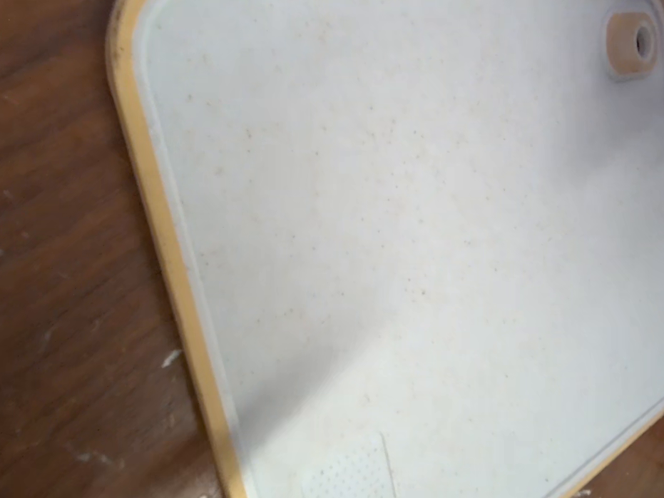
**Question:** Compare the depth of the spot at pixel x=233, y=487 and the spot at pixel x=570, y=399; which is closer to the camera? Answer in a sentence.
**Answer:** In the depth comparison of the spot at pixel x=233, y=487 and the spot at pixel x=570, y=399, the closer one is the spot at pixel x=233, y=487.

**Question:** Please estimate how far the spot at pixel x=233, y=487 lies from the spot at pixel x=478, y=421. In centimetres, please. Answer in a sentence.
**Answer:** The distance from the spot at pixel x=233, y=487 to the spot at pixel x=478, y=421 is 9.5 centimeters.

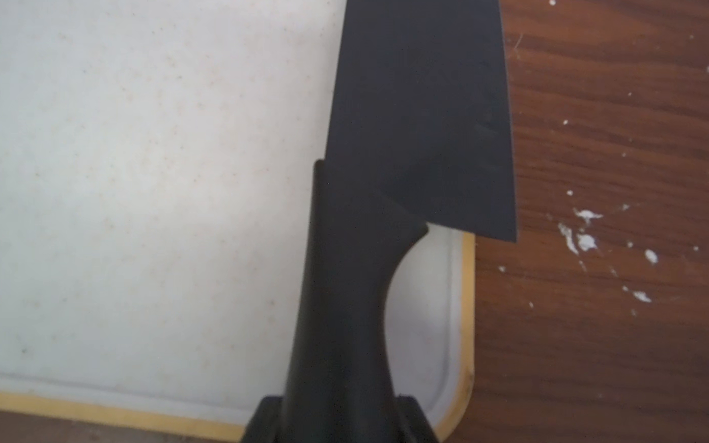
**Question:** Compare the depth of the spot at pixel x=462, y=313 and the spot at pixel x=556, y=187; which is closer to the camera? Answer in a sentence.
**Answer:** In the depth comparison of the spot at pixel x=462, y=313 and the spot at pixel x=556, y=187, the closer one is the spot at pixel x=462, y=313.

**Question:** Please estimate how far the spot at pixel x=462, y=313 lies from the spot at pixel x=556, y=187. In centimetres, please. Answer in a sentence.
**Answer:** The distance from the spot at pixel x=462, y=313 to the spot at pixel x=556, y=187 is 6.2 centimeters.

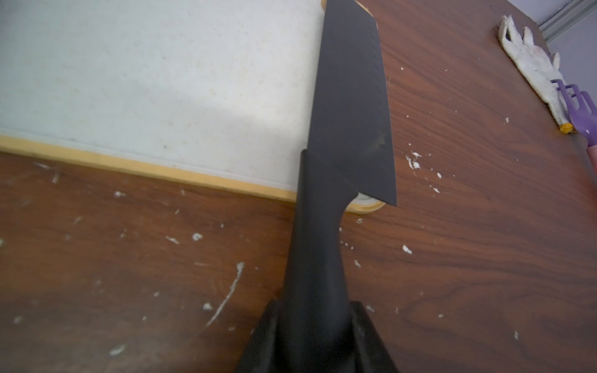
**Question:** Compare the depth of the spot at pixel x=68, y=285 and the spot at pixel x=467, y=41; which is closer to the camera? Answer in a sentence.
**Answer:** In the depth comparison of the spot at pixel x=68, y=285 and the spot at pixel x=467, y=41, the closer one is the spot at pixel x=68, y=285.

**Question:** Please estimate how far the spot at pixel x=156, y=265 lies from the spot at pixel x=467, y=41. In centimetres, please. Answer in a sentence.
**Answer:** The distance from the spot at pixel x=156, y=265 to the spot at pixel x=467, y=41 is 45.3 centimeters.

